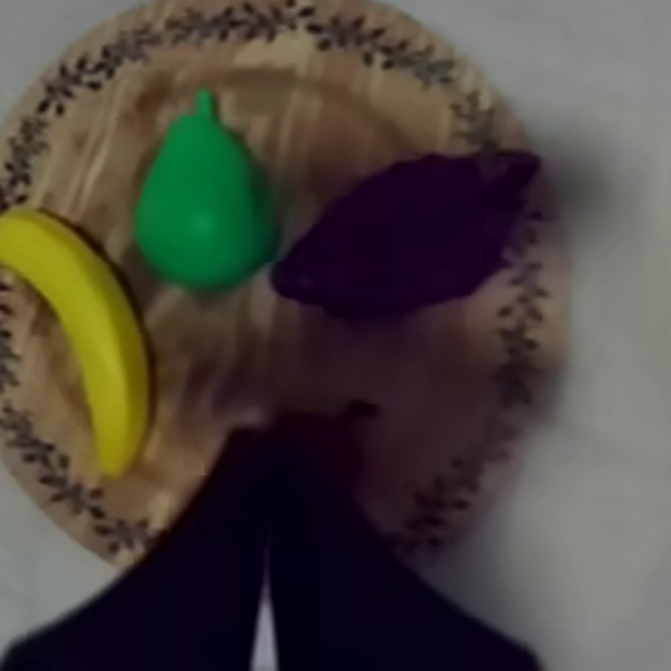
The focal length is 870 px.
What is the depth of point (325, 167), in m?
0.418
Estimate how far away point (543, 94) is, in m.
0.409
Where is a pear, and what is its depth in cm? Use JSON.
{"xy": [205, 201], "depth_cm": 37.9}
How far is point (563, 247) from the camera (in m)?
0.385
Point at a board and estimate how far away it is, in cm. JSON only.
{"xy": [263, 47], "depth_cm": 42.5}
